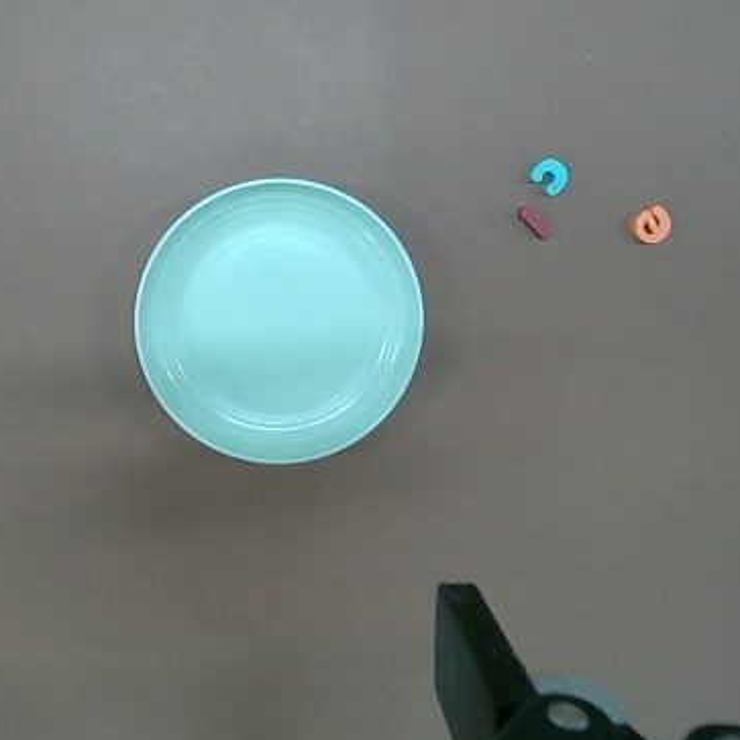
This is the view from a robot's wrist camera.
How far would my fingertips travel in a straight line to get to the pale mint-green plate at (x=278, y=302), in cm? Leave out the unit. 39.9
